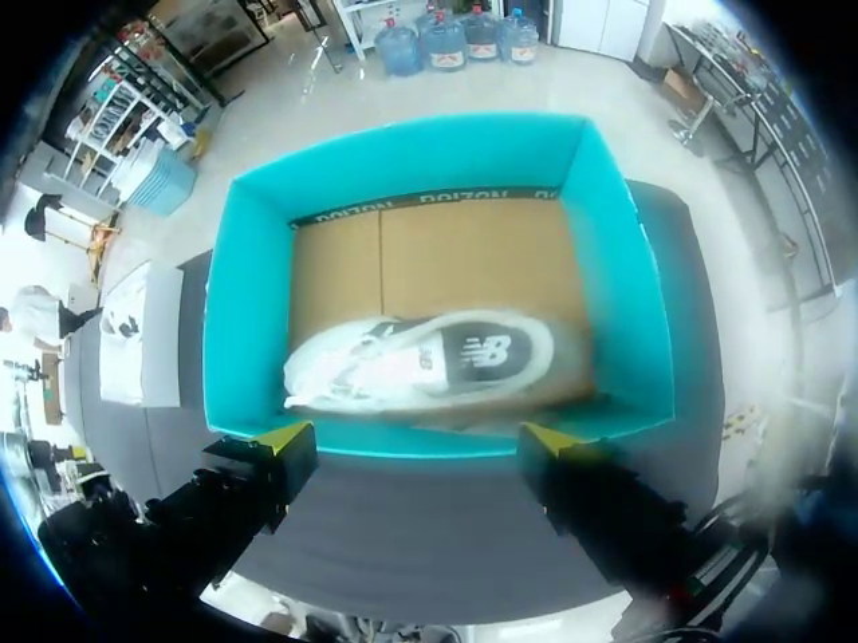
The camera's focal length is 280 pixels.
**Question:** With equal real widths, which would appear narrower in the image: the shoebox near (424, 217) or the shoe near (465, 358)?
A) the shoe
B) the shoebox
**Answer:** B) the shoebox

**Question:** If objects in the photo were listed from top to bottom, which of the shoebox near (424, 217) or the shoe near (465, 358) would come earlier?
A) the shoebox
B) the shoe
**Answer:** A) the shoebox

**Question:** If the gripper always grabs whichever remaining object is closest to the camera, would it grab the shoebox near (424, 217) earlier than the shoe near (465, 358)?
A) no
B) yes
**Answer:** A) no

